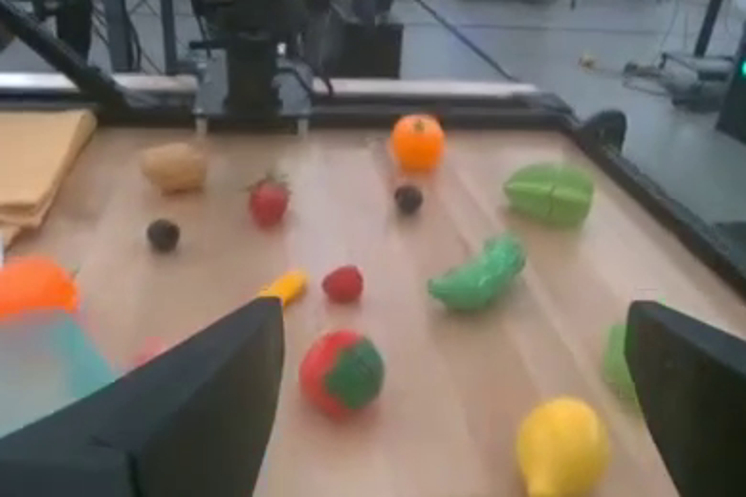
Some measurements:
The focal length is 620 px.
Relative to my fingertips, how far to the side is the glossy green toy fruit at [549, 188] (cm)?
Right by 12.8 cm.
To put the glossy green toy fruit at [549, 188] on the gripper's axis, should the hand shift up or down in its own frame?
Down.
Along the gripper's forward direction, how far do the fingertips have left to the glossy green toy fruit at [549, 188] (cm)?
Roughly 41.8 cm.
